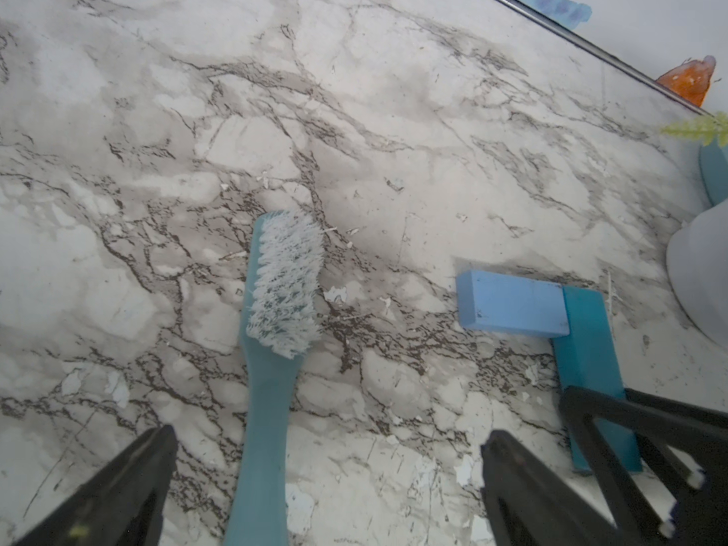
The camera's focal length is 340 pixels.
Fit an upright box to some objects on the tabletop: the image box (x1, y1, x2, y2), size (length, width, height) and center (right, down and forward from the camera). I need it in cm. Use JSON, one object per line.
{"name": "light blue rectangular block", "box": [456, 270, 570, 338], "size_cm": [6.1, 2.9, 1.5], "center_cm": [8.2, 1.7, 20.8]}

